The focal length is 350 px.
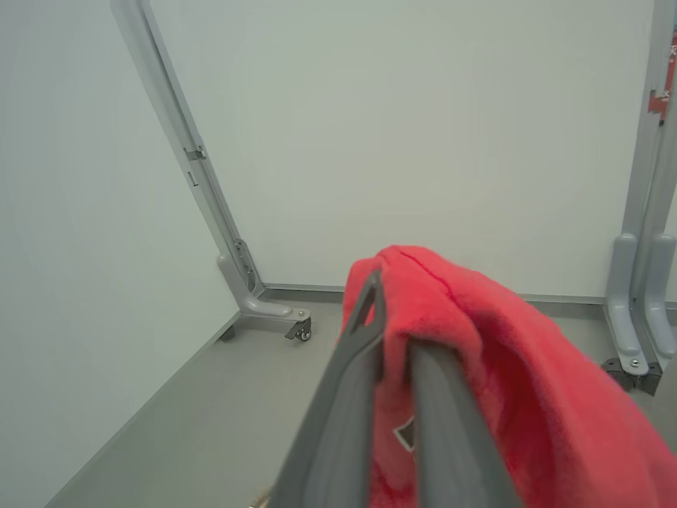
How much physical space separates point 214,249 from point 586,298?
897 mm

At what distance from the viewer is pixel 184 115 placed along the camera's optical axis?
0.867 metres

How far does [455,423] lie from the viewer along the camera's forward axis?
0.059 meters

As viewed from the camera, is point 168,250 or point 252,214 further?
point 252,214

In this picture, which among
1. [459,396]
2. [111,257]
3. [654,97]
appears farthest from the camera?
[111,257]

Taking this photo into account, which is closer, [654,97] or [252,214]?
[654,97]

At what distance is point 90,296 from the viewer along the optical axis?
0.671 metres

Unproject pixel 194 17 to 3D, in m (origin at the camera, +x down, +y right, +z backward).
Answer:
(-0.499, -0.304, -0.752)

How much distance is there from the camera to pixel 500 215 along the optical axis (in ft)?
2.298

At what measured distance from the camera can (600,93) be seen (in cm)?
52.7

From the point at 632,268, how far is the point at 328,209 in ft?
2.240

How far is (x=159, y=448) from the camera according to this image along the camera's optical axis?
0.777 meters

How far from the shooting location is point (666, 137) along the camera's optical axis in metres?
0.514

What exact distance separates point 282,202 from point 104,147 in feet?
1.248

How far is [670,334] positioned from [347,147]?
0.744 metres

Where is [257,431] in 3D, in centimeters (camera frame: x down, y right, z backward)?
(37.1, -16.7, -74.2)

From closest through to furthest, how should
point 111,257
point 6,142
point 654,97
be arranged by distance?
point 654,97 → point 6,142 → point 111,257

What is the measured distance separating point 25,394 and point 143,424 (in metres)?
0.320

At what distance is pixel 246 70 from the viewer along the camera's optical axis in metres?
0.769

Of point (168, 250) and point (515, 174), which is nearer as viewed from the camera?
point (515, 174)

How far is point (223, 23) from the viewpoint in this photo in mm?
734

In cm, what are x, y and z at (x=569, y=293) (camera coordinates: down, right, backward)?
(8.9, 51.9, -71.9)

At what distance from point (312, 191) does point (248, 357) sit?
1.549 feet
